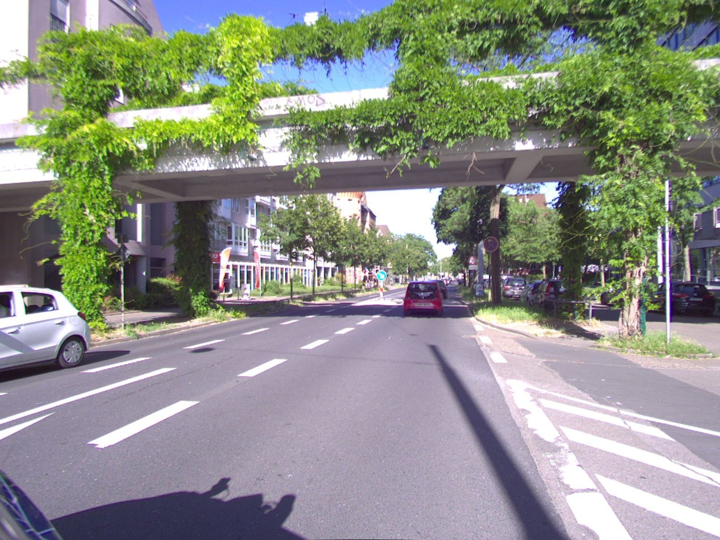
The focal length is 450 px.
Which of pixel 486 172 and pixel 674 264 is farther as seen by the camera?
pixel 486 172

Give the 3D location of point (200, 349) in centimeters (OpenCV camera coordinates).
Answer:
(-379, 183, 1076)

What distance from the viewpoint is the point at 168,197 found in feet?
53.1

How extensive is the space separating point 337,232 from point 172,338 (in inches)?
771

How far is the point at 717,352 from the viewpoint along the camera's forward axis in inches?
400

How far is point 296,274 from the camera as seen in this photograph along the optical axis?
53.5 meters

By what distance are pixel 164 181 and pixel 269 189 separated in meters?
3.76

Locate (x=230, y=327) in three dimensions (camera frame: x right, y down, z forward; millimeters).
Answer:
(-4902, 2123, 17089)

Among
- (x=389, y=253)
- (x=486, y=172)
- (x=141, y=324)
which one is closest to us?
(x=486, y=172)

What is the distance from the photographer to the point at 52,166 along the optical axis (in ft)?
41.3

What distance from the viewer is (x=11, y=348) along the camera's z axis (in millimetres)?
7013

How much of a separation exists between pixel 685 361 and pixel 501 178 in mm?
7634

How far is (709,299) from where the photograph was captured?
1922 cm

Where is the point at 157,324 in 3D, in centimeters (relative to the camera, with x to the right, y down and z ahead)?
(-768, 199, 1716)

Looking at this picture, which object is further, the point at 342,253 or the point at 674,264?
the point at 342,253

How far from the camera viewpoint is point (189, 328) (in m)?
16.1

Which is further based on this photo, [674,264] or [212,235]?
[212,235]

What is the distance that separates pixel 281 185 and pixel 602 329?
12.1m

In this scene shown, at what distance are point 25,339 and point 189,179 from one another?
7.25 m

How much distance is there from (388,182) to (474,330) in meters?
5.67

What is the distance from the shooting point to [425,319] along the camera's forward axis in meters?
19.5

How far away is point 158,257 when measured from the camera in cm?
2837

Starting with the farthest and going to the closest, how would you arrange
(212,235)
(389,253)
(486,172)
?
1. (389,253)
2. (212,235)
3. (486,172)
